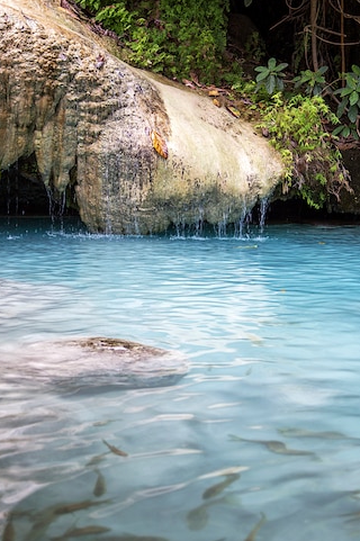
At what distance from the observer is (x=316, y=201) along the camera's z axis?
11437mm

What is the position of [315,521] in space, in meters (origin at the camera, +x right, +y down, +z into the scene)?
(0.37, 0.69, 2.06)

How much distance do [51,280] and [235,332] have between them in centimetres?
233

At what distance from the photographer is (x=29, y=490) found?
2.21 meters

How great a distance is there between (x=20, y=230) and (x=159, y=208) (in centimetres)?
226

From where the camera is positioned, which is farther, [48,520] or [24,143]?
[24,143]

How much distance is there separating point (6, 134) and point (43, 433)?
7140mm

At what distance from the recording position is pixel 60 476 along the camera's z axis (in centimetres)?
232

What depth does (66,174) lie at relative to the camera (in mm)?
9751

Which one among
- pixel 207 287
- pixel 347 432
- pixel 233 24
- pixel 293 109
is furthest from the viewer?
pixel 233 24

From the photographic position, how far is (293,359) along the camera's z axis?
372cm

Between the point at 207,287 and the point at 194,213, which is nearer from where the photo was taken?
the point at 207,287

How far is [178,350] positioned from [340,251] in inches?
194

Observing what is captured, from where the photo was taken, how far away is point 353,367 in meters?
3.59

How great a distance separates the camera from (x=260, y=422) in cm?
283

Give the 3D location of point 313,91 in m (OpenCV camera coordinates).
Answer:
(2.04, -2.74, 11.42)

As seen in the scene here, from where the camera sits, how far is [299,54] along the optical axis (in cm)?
1285

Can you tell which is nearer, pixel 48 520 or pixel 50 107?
pixel 48 520

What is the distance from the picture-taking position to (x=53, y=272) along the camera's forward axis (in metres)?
6.64

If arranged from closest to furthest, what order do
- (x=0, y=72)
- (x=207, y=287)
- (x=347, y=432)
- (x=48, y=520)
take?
(x=48, y=520) → (x=347, y=432) → (x=207, y=287) → (x=0, y=72)

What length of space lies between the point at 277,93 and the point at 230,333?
24.9ft

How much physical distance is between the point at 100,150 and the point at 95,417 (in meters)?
7.09

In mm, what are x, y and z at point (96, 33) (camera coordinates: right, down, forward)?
(-1261, -3573, 11262)
